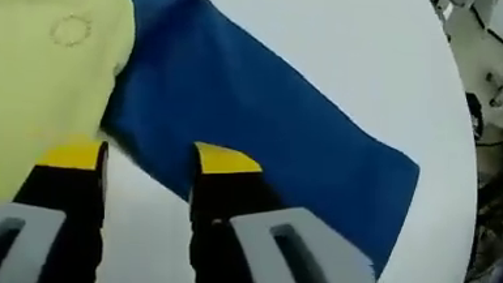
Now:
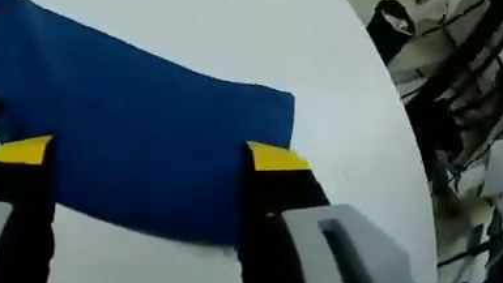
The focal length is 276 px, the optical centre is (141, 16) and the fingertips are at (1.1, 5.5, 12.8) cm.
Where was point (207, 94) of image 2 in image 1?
[354, 146]
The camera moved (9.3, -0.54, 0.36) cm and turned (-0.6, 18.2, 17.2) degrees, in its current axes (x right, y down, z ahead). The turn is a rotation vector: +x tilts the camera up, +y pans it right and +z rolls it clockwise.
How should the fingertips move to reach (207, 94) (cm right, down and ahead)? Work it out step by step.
Match in image 1: (354, 146)
Lens distortion: too large to triangulate
Depth ≈ 17.1 cm
Right of the camera ≈ 4.2 cm
Down from the camera ≈ 5.1 cm
From the fingertips = (right, down, depth) − fingertips = (4.2, 5.1, 17.1) − (1.1, 5.5, 12.8) = (3.1, -0.4, 4.3) cm
Is that point where the fingertips would close? no
